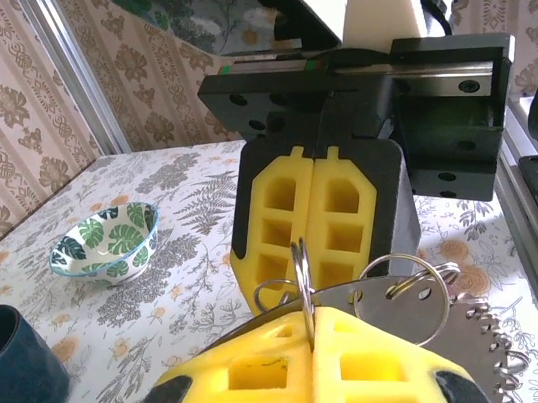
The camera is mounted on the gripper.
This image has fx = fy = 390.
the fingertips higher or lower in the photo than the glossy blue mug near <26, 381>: higher
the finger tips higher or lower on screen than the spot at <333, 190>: lower
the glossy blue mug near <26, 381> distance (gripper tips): 0.32 m
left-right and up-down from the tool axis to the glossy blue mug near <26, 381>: left by 0.22 m, then down by 0.19 m
